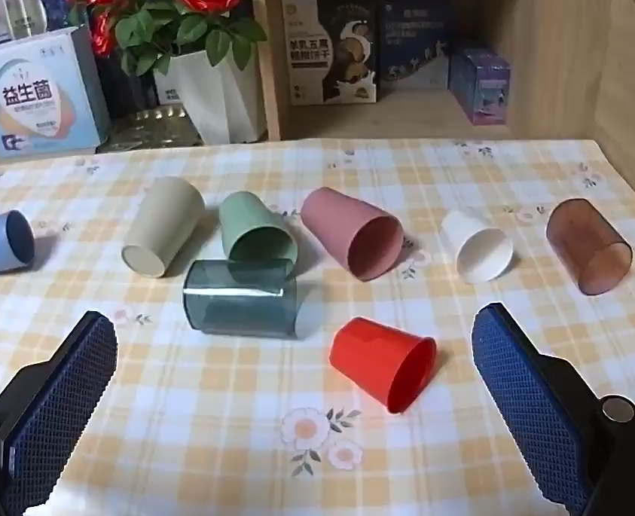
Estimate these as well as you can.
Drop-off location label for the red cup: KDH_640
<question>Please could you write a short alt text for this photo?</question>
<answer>Colourful cups lie on a checked floral tablecloth in front of an open gripper.</answer>
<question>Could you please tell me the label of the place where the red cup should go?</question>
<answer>KDH_640</answer>
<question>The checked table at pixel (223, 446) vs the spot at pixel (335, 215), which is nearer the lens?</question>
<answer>The checked table at pixel (223, 446).</answer>
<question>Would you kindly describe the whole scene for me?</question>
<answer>Several cups in different colours lie on their sides on a yellow and white checked tablecloth with a floral print. The two dark jaws of a gripper reach in from the bottom corners. Behind the table are a wooden shelf with boxes on it and a white pot with green leaves and red flowers.</answer>
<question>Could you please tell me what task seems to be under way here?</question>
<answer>A two-jawed gripper appears to be getting ready to pick up or sort cups lying on a table.</answer>
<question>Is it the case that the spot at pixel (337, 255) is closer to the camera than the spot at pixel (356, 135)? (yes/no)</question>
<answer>yes</answer>
